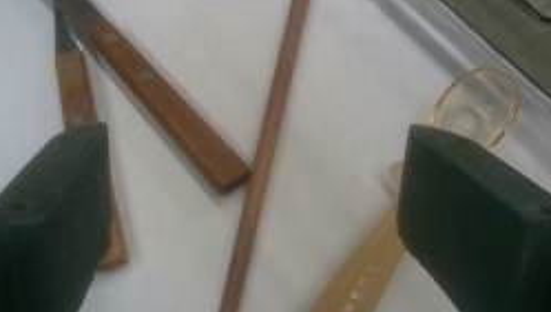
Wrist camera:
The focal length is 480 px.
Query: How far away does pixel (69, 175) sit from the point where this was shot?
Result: about 76mm
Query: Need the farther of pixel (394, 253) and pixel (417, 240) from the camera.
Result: pixel (394, 253)
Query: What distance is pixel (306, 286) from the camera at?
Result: about 185mm
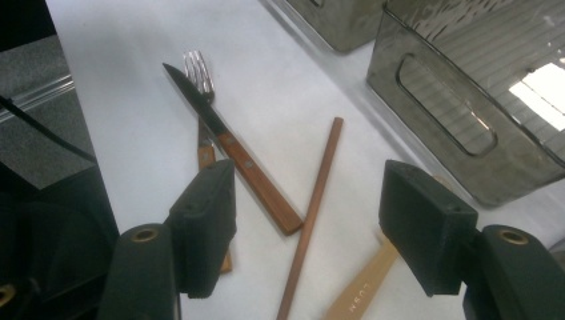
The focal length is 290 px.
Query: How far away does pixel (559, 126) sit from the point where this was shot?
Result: about 235mm
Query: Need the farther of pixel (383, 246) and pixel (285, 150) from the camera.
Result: pixel (285, 150)
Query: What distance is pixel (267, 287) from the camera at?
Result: about 197mm
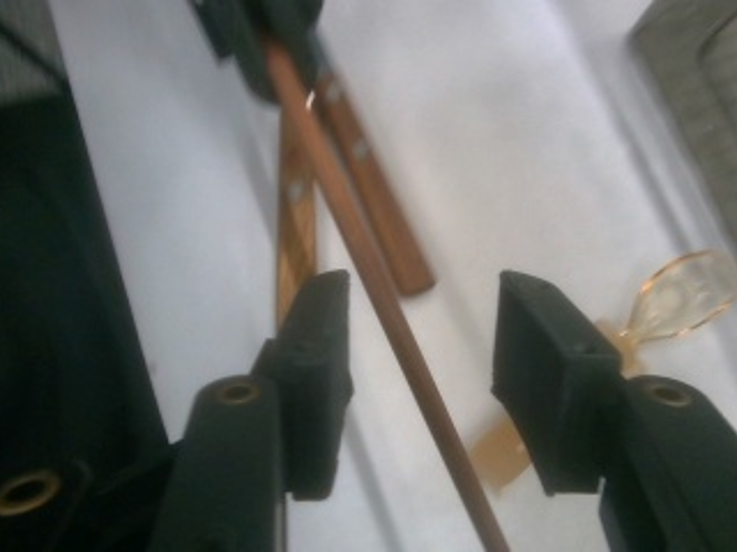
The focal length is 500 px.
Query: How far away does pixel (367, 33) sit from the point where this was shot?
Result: about 225mm
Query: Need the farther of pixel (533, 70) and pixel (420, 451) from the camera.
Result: pixel (533, 70)
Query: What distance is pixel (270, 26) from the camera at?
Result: about 152mm
